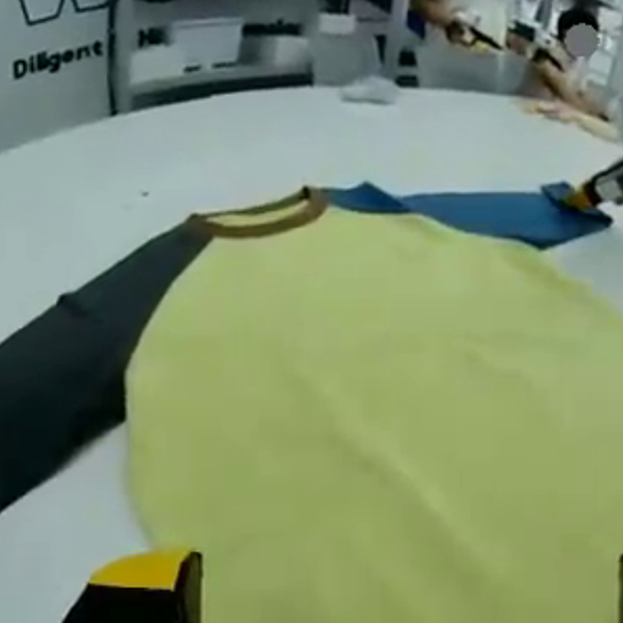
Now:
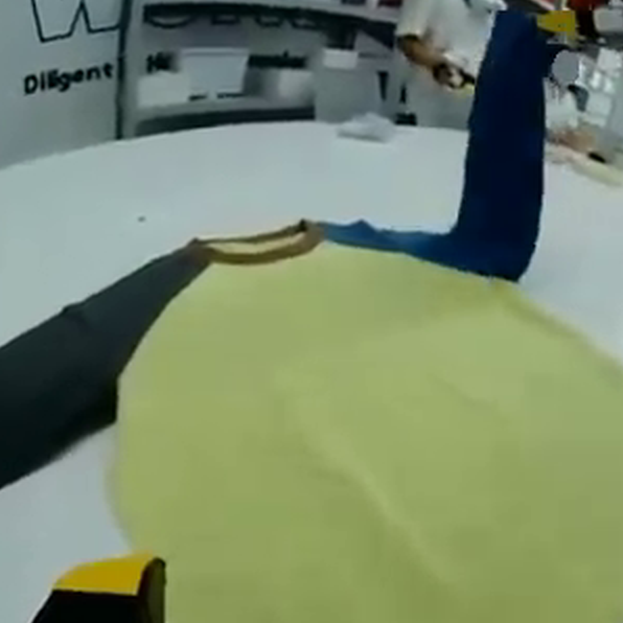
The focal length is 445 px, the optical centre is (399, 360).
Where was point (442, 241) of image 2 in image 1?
[453, 203]
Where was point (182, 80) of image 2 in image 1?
[176, 53]
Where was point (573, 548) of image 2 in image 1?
[608, 526]
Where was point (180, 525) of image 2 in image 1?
[206, 520]
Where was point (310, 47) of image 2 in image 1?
[305, 13]
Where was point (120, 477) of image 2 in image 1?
[135, 474]
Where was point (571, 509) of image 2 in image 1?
[604, 484]
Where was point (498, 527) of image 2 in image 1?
[532, 507]
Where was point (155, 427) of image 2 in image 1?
[169, 417]
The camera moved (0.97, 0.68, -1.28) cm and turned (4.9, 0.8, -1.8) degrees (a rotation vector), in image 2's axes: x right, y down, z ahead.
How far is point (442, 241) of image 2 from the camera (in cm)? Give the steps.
In image 1: (453, 203)
Lens distortion: too large to triangulate
Depth ≈ 45.8 cm
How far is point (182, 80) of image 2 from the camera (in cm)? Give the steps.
In image 1: (176, 53)
Lens distortion: too large to triangulate
Depth ≈ 162.0 cm
